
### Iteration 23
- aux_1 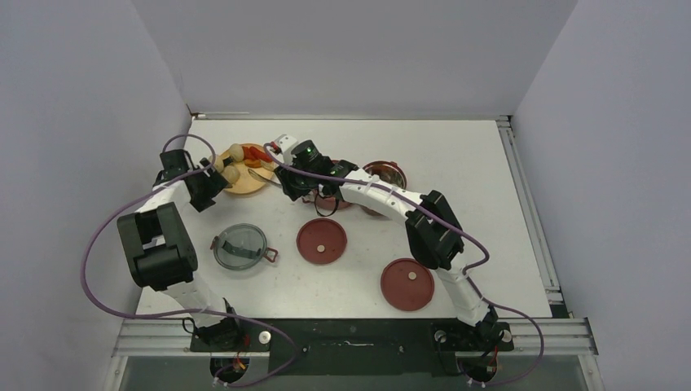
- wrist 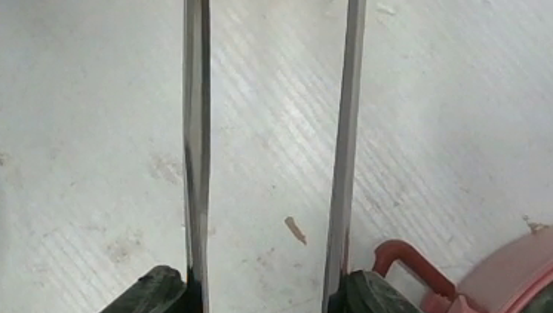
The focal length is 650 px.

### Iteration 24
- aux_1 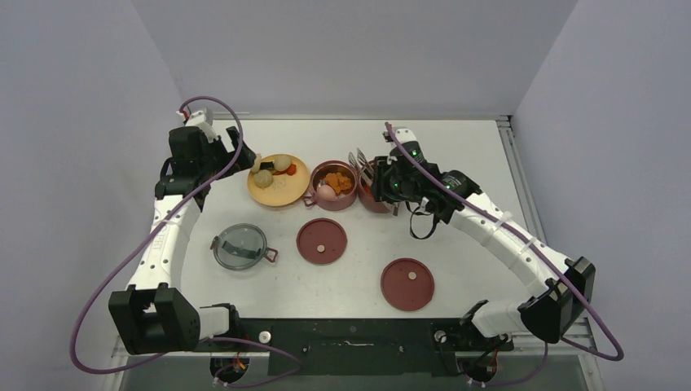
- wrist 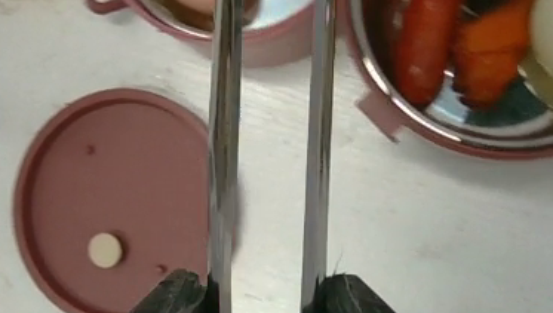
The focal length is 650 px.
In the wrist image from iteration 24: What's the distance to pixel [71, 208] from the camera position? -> around 40.5 cm
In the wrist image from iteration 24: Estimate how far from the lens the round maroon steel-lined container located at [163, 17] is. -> around 34.2 cm
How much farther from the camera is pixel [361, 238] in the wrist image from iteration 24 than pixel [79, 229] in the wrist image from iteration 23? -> 10.7 cm
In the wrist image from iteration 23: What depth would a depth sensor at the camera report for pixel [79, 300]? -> around 25.4 cm
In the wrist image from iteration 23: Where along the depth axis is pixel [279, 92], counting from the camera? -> around 25.8 cm
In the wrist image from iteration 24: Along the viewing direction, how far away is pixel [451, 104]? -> around 35.5 cm
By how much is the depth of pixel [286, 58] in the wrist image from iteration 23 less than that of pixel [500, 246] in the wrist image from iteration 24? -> 8.8 cm
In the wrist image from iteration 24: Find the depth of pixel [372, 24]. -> around 30.6 cm
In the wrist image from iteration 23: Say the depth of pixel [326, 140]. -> around 25.4 cm
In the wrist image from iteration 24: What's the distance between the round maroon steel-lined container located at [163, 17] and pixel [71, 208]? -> around 14.1 cm
